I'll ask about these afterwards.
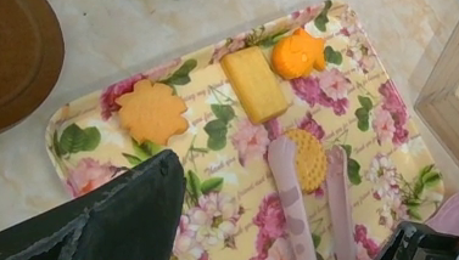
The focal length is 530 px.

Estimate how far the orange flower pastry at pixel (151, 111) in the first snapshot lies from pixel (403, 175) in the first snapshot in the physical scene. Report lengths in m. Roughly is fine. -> roughly 0.25 m
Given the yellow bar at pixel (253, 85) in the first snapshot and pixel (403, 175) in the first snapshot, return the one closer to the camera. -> It's the yellow bar at pixel (253, 85) in the first snapshot.
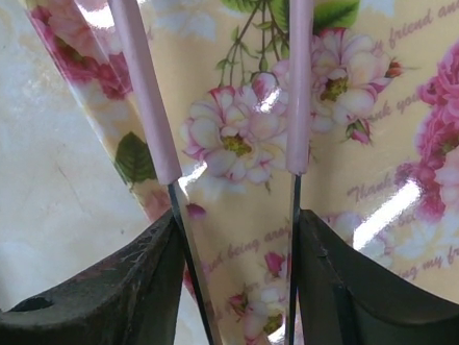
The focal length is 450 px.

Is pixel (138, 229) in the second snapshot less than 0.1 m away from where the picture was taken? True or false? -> False
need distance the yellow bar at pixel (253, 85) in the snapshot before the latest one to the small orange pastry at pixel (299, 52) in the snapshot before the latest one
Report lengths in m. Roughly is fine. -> Close to 0.05 m.
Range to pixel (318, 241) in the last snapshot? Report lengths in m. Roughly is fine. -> The depth is 0.11 m.
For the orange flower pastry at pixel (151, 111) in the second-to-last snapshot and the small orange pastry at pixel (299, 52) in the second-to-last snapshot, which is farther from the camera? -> The small orange pastry is the farther one.
